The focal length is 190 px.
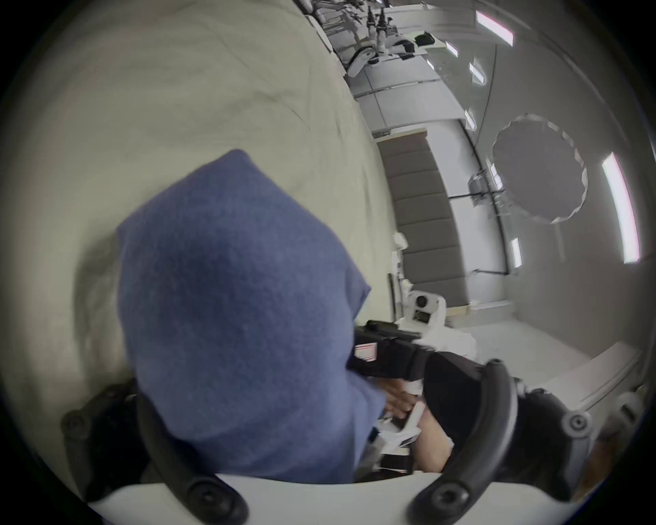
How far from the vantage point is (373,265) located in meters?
0.397

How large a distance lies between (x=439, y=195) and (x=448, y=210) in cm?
9.7

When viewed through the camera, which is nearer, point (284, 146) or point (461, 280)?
point (284, 146)

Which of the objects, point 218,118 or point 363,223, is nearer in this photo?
point 218,118

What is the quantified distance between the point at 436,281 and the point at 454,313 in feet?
0.659

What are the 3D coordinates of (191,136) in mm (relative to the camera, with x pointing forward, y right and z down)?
(66, -67, -62)

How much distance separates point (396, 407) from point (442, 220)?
3.230 feet

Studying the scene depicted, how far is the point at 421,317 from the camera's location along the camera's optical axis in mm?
205

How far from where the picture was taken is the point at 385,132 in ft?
7.420

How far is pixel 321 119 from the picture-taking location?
0.240m

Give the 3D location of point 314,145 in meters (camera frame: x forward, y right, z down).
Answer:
(0.204, -0.016, -0.141)

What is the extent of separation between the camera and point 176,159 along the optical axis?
6.1cm

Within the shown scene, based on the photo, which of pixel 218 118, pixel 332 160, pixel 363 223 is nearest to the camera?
pixel 218 118

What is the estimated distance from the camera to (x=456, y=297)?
85.4 centimetres

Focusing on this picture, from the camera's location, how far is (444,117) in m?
1.829

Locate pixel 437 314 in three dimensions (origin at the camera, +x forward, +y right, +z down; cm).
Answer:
(19.1, 12.2, 5.7)

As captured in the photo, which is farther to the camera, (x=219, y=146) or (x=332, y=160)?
(x=332, y=160)

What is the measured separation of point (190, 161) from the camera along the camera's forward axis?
68 mm

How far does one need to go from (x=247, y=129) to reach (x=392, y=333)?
8.34 inches

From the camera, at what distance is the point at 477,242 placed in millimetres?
5564

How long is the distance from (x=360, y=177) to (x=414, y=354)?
387mm

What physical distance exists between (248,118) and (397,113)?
10.054 ft

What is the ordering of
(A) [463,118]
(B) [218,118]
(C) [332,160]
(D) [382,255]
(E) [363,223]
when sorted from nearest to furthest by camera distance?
(B) [218,118], (C) [332,160], (E) [363,223], (D) [382,255], (A) [463,118]
